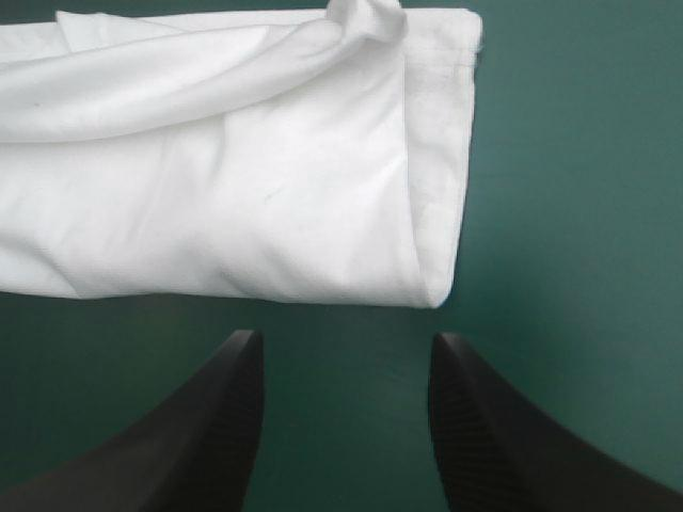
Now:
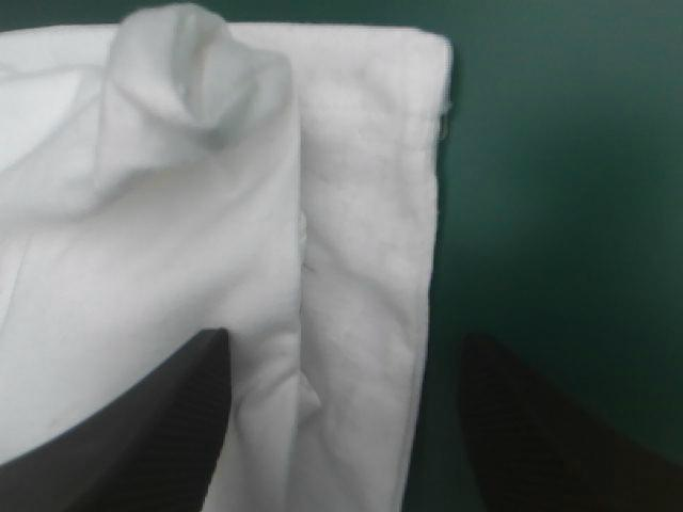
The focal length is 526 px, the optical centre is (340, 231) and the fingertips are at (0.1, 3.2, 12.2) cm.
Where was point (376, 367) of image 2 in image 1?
[436, 196]
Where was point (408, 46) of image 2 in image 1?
[463, 16]
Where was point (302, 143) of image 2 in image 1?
[405, 63]
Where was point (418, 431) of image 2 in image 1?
[461, 228]
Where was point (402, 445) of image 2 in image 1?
[454, 232]
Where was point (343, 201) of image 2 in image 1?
[419, 102]
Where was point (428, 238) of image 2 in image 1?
[469, 117]
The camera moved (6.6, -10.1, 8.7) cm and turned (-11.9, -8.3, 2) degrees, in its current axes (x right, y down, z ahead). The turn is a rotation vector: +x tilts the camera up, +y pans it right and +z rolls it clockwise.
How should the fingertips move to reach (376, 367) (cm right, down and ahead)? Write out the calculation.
Match in image 1: (436, 196)
Lens distortion: small
With the camera's turn undone = (436, 196) rotated by (11.9, 8.3, -2) degrees = (520, 74)
Shift in y = 74 − 367 = -293 px
Pixels from centre = 74 − 231 = -157 px
Depth = (focal length × move down − pixels from centre × move ahead) / shift = (526 × (-10.1) − (-157) × 8.7) / (-293) = (-5312.6 − (-1365.9)) / (-293) = -3946.7 / (-293) = 13.5 cm
Right of the camera = (x − centre x) × depth / focal length = (376 − 340) × 13.5 / 526 = 0.9 cm
Down from the camera = (y − centre y) × depth / focal length = (367 − 231) × 13.5 / 526 = 3.5 cm
From the fingertips = (right, down, depth) − fingertips = (0.9, 3.5, 13.5) − (0.1, 3.2, 12.2) = (0.8, 0.3, 1.3) cm
Would closing now pinch that exact spot? maybe
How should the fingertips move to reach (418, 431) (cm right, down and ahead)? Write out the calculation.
Match in image 1: (461, 228)
Lens distortion: small
With the camera's turn undone = (461, 228) rotated by (11.9, 8.3, -2) degrees = (547, 108)
Shift in y = 108 − 431 = -323 px
Pixels from centre = 108 − 231 = -123 px
Depth = (focal length × move down − pixels from centre × move ahead) / shift = (526 × (-10.1) − (-123) × 8.7) / (-323) = (-5312.6 − (-1070.1)) / (-323) = -4242.5 / (-323) = 13.1 cm
Right of the camera = (x − centre x) × depth / focal length = (418 − 340) × 13.1 / 526 = 1.9 cm
Down from the camera = (y − centre y) × depth / focal length = (431 − 231) × 13.1 / 526 = 5.0 cm
From the fingertips = (right, down, depth) − fingertips = (1.9, 5.0, 13.1) − (0.1, 3.2, 12.2) = (1.8, 1.8, 0.9) cm
Would closing now pinch that exact spot? no
